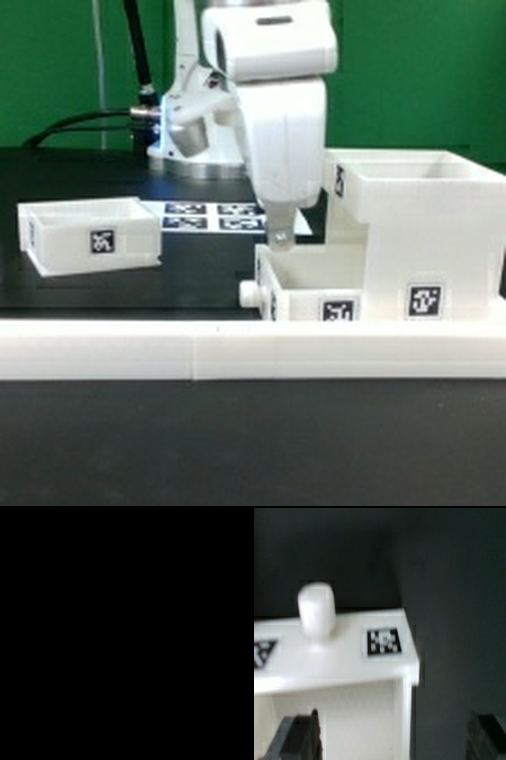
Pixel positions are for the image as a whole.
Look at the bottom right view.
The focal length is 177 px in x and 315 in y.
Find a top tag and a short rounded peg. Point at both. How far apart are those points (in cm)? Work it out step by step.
Top tag: at (386, 641), depth ≈ 10.5 cm
Short rounded peg: at (316, 609), depth ≈ 9.2 cm
Offset in the image plane ≈ 3.8 cm
Depth offset = 10.5 − 9.2 = 1.3 cm
Distance = √(offset in the image plane² + depth offset²) = √(3.8² + 1.3²) = 4.0 cm
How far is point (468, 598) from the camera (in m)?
0.13
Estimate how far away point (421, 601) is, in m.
0.13
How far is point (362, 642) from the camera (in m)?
0.10
